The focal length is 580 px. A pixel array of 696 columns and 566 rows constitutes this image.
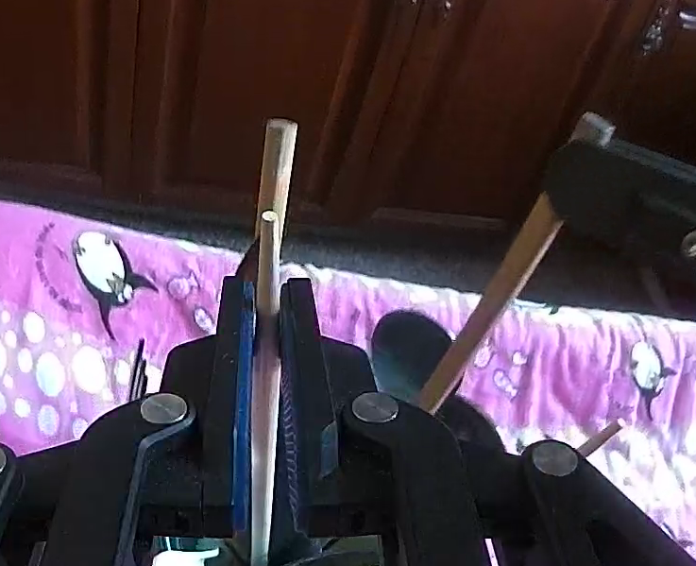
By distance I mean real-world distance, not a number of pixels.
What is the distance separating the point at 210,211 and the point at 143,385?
30.42 inches

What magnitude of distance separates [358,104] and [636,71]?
1.673 feet

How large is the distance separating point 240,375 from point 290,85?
82.0cm

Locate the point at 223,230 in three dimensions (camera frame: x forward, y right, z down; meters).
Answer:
(1.087, -0.236, -0.099)

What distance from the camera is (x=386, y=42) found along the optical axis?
80.4 centimetres

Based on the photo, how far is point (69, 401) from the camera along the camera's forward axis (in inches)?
11.55

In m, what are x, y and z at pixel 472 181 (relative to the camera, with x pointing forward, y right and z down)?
(1.055, 0.233, -0.180)

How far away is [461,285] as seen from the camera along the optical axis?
1.169 metres

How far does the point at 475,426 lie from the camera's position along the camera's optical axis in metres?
0.206

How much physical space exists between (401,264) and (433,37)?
0.483 m

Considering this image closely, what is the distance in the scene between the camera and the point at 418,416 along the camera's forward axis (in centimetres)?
8.5

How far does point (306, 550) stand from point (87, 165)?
0.887 meters

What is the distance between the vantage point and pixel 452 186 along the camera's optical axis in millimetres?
1060

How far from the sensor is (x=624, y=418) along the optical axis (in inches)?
15.60

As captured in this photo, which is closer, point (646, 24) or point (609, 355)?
point (609, 355)

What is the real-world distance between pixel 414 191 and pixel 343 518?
1011mm

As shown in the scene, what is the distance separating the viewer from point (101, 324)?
0.313 meters

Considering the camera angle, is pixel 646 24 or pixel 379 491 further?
pixel 646 24

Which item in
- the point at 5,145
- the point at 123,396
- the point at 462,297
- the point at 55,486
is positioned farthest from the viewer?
the point at 5,145

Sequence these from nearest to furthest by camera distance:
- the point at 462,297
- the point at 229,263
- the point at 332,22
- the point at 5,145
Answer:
the point at 229,263
the point at 462,297
the point at 332,22
the point at 5,145

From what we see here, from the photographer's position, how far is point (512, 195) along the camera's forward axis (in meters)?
1.097

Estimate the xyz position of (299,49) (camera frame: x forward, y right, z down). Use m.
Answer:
(0.801, -0.066, -0.339)

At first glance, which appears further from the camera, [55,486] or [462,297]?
[462,297]
